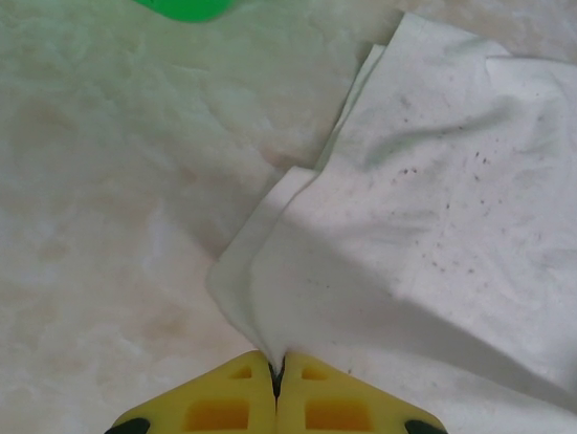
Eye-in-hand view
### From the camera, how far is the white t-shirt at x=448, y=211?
Depth: 0.265m.

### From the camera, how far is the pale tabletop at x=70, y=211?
Depth: 0.209m.

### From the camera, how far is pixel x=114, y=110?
Depth: 0.228m.

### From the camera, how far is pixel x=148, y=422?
Depth: 0.062m.

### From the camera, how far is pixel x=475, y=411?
Depth: 0.234m.

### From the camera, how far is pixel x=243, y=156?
Depth: 0.242m.

